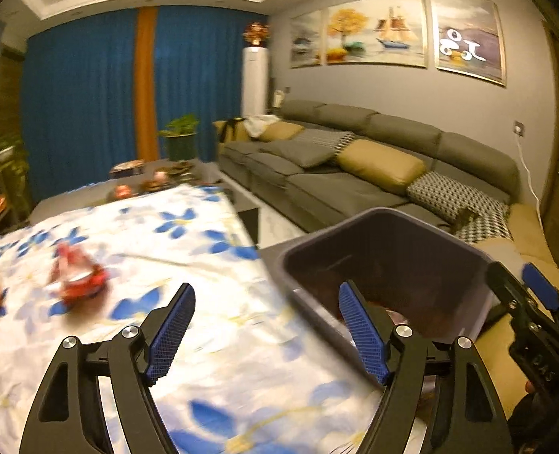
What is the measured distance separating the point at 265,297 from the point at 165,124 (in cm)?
305.0

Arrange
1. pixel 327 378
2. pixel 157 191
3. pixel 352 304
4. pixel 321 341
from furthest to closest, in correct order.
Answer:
pixel 157 191
pixel 321 341
pixel 327 378
pixel 352 304

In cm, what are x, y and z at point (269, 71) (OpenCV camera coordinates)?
(-11.7, -230.7, 288.8)

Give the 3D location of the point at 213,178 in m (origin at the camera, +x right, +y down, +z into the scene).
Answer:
(-0.395, -0.296, 1.339)

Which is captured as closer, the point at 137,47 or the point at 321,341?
the point at 321,341

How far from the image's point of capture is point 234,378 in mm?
171

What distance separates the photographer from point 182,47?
2.147 metres

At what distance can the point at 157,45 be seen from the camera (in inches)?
76.47

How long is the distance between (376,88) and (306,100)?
2.946 feet

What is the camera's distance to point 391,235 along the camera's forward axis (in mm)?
349

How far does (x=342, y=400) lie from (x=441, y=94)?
1.975 m

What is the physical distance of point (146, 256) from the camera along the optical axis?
0.304 metres

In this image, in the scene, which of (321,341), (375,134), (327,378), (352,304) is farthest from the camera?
(375,134)

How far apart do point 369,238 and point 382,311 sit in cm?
28.9

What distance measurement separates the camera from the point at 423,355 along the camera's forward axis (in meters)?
0.058

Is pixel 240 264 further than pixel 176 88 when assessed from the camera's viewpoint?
No

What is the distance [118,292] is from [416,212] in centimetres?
131.7

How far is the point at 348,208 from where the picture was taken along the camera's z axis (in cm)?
117.9

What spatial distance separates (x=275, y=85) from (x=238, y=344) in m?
3.436

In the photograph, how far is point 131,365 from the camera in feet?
0.168

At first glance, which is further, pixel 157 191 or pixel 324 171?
pixel 324 171

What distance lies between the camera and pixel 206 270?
29.2 centimetres

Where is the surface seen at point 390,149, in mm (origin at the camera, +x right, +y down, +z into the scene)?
(794, -548, 1455)
